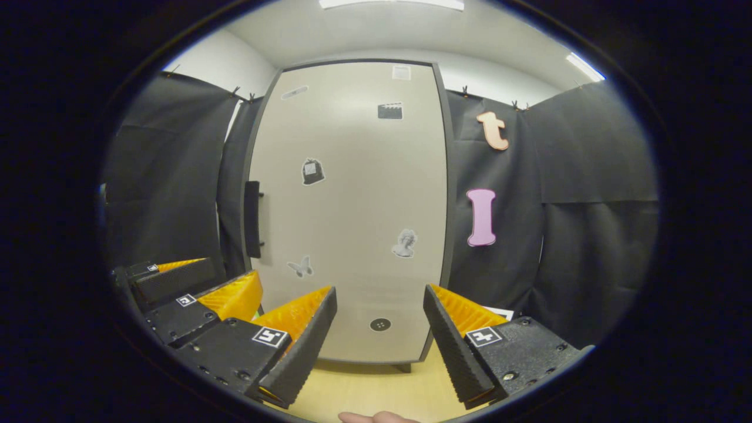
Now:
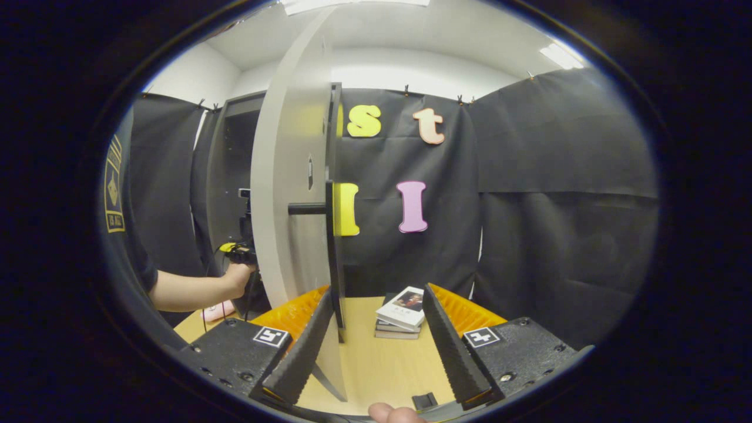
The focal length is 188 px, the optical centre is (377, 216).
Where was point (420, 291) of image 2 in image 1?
hidden
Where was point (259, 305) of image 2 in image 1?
hidden
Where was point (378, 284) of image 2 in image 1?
hidden
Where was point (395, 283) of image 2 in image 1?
hidden
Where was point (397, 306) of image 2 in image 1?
hidden
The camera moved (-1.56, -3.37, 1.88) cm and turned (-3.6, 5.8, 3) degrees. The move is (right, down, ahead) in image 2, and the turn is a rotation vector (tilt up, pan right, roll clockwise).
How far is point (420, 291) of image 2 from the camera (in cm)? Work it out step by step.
Same point in image 1: hidden, so can't triangulate
Estimated depth ≈ 73.6 cm
